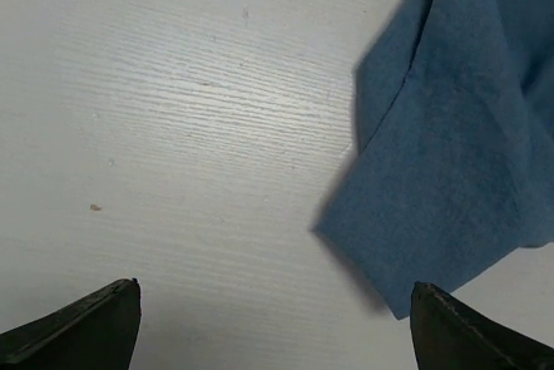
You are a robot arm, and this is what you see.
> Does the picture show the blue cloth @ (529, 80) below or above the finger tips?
above
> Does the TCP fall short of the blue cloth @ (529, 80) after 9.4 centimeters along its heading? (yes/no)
yes
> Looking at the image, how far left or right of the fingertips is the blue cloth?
right: 17.5 centimeters
